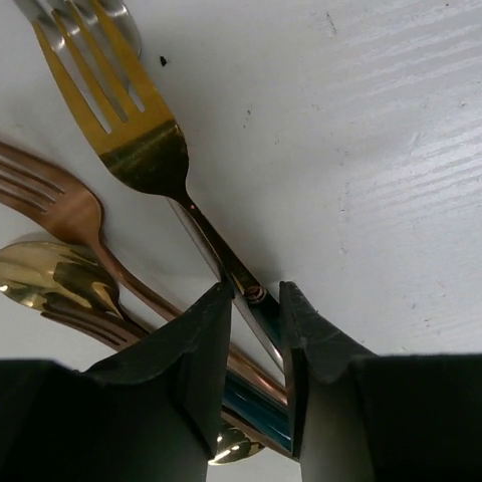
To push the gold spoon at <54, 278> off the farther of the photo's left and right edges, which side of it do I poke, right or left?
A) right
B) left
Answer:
B
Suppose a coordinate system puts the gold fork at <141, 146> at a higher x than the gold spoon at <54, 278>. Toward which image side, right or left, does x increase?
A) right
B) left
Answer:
A
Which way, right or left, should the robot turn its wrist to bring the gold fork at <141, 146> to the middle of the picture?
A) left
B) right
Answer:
A
